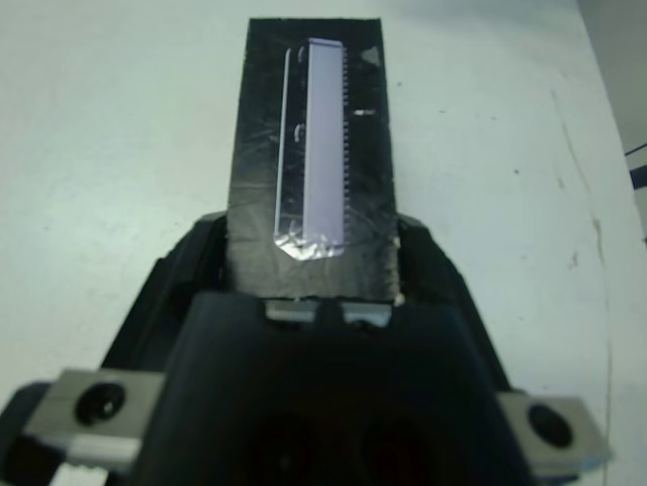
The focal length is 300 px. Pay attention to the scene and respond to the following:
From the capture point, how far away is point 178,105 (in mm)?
170

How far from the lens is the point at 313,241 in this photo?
9.3 centimetres

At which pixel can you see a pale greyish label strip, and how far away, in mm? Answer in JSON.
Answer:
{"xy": [321, 141], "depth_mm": 104}

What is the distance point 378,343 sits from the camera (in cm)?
5.2

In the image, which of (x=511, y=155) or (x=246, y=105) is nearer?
(x=246, y=105)

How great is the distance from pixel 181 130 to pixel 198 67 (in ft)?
0.152

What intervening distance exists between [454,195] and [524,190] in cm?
6.1

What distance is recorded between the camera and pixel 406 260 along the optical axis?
92 millimetres

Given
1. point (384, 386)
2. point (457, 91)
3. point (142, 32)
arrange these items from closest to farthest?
1. point (384, 386)
2. point (142, 32)
3. point (457, 91)

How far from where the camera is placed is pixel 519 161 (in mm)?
221

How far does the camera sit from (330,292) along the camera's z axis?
0.289 feet

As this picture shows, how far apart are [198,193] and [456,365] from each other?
14.4cm

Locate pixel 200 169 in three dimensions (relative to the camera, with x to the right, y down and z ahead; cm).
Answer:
(-5.9, -4.1, 16.3)

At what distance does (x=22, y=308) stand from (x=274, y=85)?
14.1 centimetres

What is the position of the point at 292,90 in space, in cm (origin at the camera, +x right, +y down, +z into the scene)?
(-0.6, -5.7, 11.0)

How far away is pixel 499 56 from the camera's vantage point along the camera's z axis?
0.254 meters

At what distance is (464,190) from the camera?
0.200 metres

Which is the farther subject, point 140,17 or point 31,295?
point 140,17
